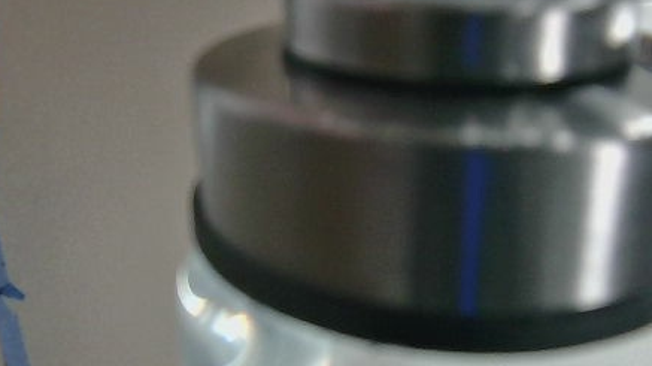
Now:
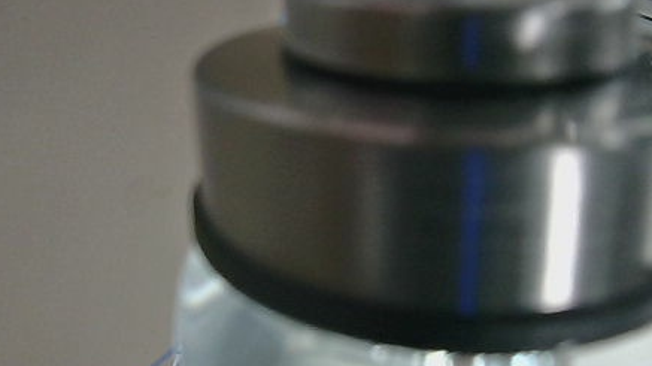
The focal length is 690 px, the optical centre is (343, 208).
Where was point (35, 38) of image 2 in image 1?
[137, 159]
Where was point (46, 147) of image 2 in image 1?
[178, 247]
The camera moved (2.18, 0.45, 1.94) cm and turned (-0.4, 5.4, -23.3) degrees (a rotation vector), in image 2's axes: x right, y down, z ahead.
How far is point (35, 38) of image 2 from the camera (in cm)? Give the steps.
In image 1: (137, 159)
Lens distortion: small
With the camera's turn undone = (137, 159) rotated by (0.4, -5.4, 23.3) degrees = (104, 59)
Shift in x = 104 − 35 = 69 px
Pixels from centre = 104 − 343 = -239 px
Depth = (focal length × move right − pixels from centre × move ahead) ÷ shift = (690 × 2.18 − (-239) × 1.94) ÷ 69 = (1504.2 − (-463.66)) ÷ 69 = 1967.86 ÷ 69 = 28.5 cm
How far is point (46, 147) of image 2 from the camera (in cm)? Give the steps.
In image 1: (178, 247)
Lens distortion: small
With the camera's turn undone = (178, 247) rotated by (0.4, -5.4, 23.3) degrees = (108, 160)
Shift in x = 108 − 46 = 62 px
Pixels from centre = 108 − 343 = -235 px
Depth = (focal length × move right − pixels from centre × move ahead) ÷ shift = (690 × 2.18 − (-235) × 1.94) ÷ 62 = (1504.2 − (-455.9)) ÷ 62 = 1960.1 ÷ 62 = 31.6 cm
